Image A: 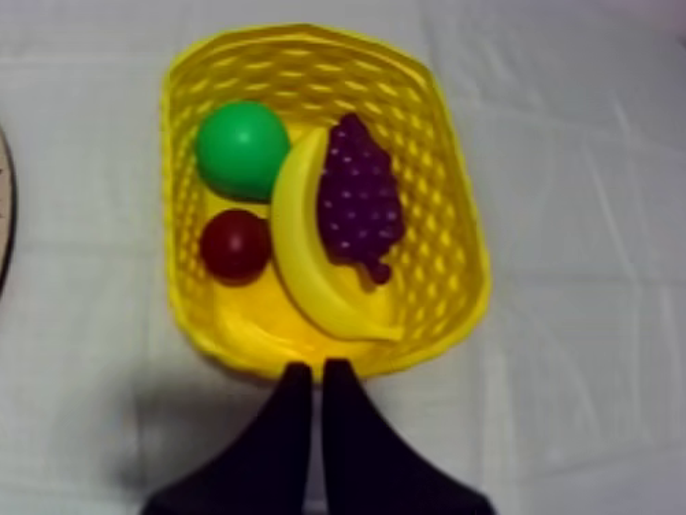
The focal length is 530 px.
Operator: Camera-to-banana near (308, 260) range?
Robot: ~33.6cm
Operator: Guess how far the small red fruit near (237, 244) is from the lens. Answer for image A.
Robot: ~32.3cm
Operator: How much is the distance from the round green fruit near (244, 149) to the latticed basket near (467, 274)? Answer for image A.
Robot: ~15.9cm
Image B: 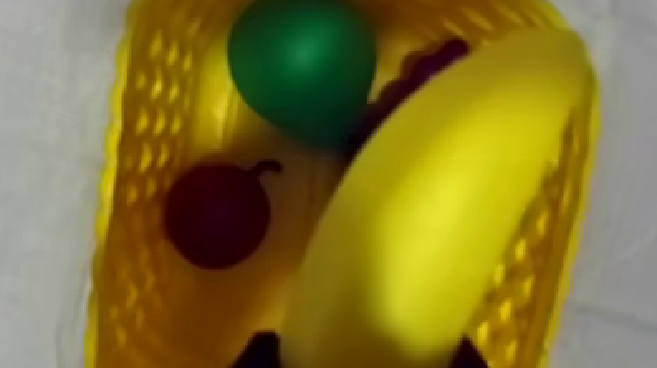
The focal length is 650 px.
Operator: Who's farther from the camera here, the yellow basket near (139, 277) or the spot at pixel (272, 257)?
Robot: the spot at pixel (272, 257)
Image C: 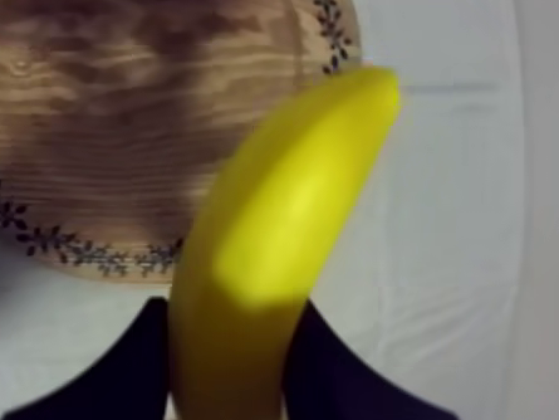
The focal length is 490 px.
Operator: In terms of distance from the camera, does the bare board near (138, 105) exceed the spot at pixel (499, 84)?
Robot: no
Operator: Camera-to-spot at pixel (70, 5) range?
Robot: ~26.6cm
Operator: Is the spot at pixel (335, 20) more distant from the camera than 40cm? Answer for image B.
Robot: no
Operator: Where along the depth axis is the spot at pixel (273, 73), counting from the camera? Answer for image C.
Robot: ~33.0cm
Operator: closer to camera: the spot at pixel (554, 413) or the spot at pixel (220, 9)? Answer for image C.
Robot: the spot at pixel (220, 9)
